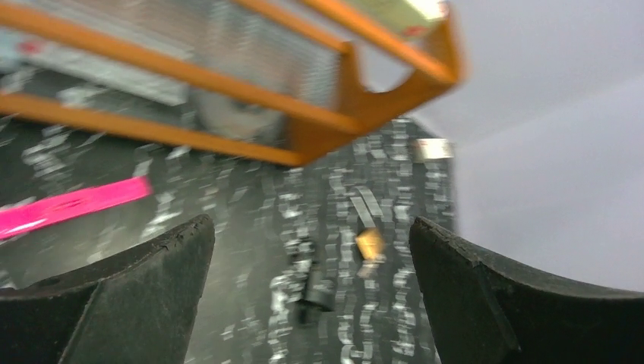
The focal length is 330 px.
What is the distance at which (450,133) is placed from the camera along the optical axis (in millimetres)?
962

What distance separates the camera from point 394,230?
0.689 metres

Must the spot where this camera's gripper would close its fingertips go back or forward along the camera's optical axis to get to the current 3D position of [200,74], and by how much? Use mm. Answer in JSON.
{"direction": "forward", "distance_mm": 156}

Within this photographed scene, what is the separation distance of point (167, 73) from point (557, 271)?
0.827m

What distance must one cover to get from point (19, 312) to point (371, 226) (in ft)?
2.017

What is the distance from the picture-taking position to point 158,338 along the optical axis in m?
0.098

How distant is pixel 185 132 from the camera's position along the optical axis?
427 mm

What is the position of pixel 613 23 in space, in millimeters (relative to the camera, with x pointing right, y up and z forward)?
(567, 308, 621)

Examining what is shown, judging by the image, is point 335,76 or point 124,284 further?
point 335,76

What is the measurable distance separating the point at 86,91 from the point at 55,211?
147 mm

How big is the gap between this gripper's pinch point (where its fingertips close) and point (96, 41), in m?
0.237

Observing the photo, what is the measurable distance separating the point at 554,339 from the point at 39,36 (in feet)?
1.082

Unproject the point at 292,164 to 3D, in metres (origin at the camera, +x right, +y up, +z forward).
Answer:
(-0.038, 0.033, 0.530)

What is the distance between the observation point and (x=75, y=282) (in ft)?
0.244

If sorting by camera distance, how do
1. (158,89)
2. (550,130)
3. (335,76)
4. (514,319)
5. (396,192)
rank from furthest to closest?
(550,130) > (396,192) > (335,76) > (158,89) > (514,319)

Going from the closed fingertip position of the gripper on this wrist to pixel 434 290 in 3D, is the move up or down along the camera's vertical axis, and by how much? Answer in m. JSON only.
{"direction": "down", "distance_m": 0.021}

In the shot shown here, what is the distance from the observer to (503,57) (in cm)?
70.5

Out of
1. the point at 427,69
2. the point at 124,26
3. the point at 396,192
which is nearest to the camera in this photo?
the point at 124,26

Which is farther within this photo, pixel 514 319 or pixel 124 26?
pixel 124 26

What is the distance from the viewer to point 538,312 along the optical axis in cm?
6.4

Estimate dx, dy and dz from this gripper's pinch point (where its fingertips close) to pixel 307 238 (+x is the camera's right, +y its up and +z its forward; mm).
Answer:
(-12, -69, 385)

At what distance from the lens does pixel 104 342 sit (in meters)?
0.073

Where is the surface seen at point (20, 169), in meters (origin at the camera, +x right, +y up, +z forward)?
(-0.298, 0.016, 0.326)

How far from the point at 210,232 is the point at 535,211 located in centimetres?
85.1

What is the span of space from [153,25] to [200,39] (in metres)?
0.043

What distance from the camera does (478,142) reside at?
95.8 cm
